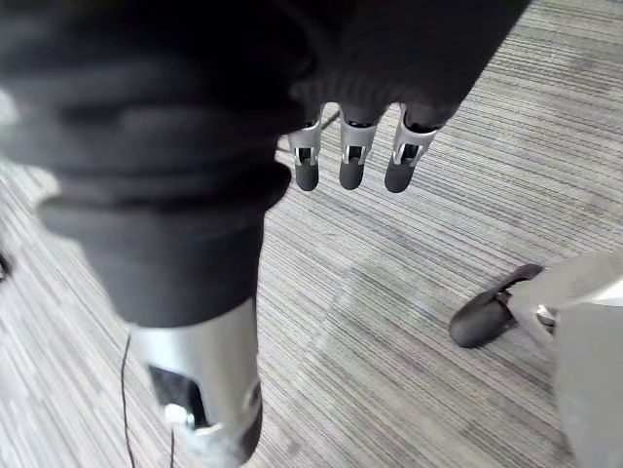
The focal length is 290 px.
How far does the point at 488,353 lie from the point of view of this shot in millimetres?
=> 514
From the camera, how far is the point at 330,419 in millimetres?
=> 613
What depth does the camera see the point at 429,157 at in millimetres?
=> 589
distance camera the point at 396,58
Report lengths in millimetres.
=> 69
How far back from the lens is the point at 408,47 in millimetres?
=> 66
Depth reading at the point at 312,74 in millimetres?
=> 66
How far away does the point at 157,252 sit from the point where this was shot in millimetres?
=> 58
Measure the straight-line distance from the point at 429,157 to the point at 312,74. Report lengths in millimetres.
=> 595
